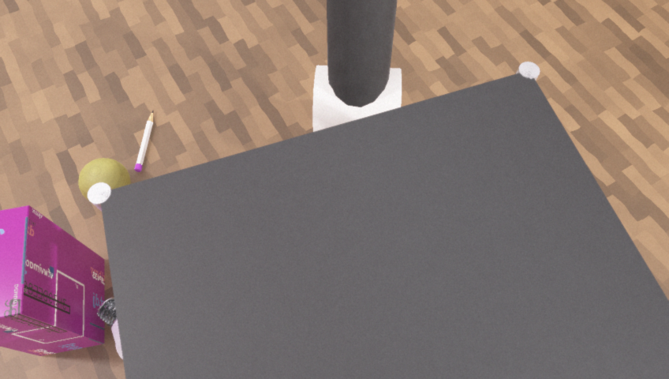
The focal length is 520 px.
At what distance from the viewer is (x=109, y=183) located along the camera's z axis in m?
0.59

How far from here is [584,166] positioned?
12.65 inches

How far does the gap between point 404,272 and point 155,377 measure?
146 mm

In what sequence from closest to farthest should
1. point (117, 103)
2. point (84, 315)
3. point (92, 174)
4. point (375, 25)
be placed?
point (375, 25), point (84, 315), point (92, 174), point (117, 103)

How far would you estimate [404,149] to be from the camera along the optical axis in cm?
32.8

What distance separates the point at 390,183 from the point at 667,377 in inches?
7.05

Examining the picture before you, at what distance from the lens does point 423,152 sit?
0.33m

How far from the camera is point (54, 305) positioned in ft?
1.54

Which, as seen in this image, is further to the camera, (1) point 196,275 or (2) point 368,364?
(1) point 196,275

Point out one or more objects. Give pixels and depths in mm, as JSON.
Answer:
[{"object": "box", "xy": [47, 287], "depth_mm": 464}, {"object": "pencil", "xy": [144, 144], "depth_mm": 658}]

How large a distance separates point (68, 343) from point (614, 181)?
65.0cm

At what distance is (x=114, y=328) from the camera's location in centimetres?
53.2

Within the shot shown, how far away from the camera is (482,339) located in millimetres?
278

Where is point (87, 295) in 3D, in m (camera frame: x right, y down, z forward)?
(-0.259, 0.112, 0.541)

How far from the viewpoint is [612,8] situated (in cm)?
75.3

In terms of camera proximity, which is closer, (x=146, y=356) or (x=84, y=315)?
(x=146, y=356)

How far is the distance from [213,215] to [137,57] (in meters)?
0.51

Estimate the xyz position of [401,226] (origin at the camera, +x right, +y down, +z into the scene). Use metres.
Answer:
(0.040, 0.022, 0.306)
